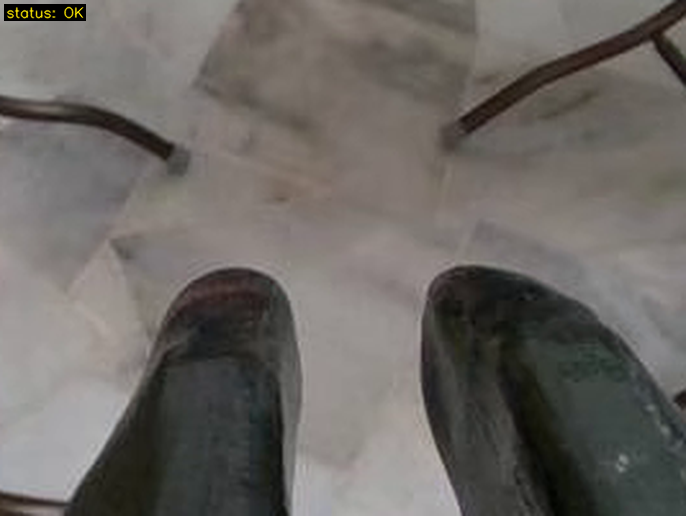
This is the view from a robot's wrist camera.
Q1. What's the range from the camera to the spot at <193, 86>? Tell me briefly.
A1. That's 1.287 m.

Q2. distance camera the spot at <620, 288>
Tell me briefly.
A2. 1.104 m from the camera.

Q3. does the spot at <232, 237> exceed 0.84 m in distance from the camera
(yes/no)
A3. Yes.

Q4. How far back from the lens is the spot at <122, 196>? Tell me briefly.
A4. 1.155 m or so.

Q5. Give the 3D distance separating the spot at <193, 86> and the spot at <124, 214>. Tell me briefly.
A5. The distance is about 0.233 m.

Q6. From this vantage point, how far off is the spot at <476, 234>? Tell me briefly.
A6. Somewhere near 1.149 m.

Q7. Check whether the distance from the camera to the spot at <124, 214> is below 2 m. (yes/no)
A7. Yes.

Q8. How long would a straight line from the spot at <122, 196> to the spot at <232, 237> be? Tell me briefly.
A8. Just about 0.142 m.

